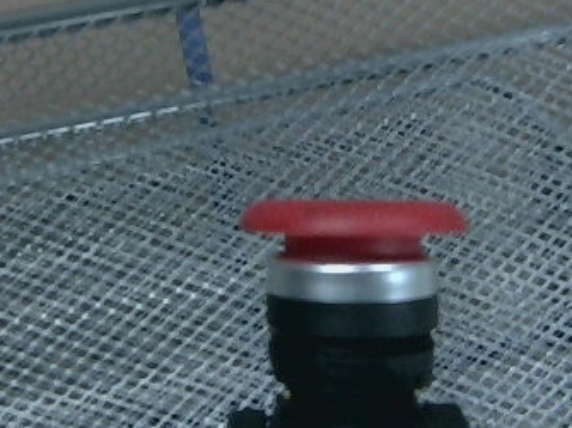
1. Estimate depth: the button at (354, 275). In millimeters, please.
137 mm
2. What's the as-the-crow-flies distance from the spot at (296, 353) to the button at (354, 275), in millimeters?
18 mm
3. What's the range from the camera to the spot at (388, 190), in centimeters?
30.2 cm
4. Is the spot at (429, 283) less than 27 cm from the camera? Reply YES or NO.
YES
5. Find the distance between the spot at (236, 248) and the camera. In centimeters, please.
29.9 cm
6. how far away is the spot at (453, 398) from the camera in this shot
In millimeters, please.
294 mm
